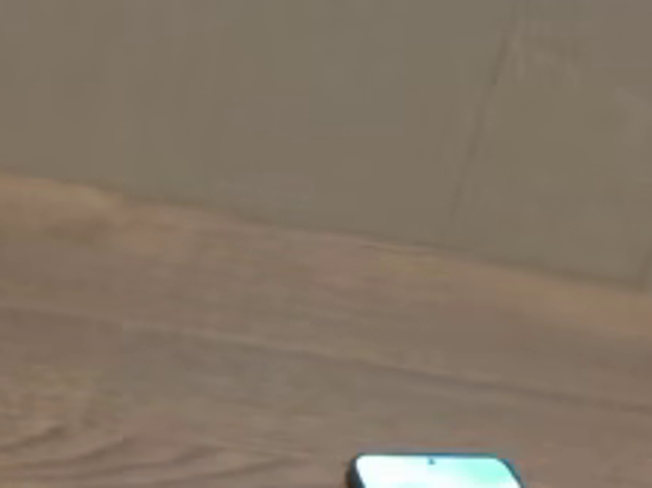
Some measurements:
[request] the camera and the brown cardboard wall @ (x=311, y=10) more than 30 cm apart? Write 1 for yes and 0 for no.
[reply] 1
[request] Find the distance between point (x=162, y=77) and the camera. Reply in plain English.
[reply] Maybe 59.2 cm.
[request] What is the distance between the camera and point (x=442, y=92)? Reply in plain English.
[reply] Roughly 60.9 cm.
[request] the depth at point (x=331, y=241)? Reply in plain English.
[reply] Maybe 61.4 cm.
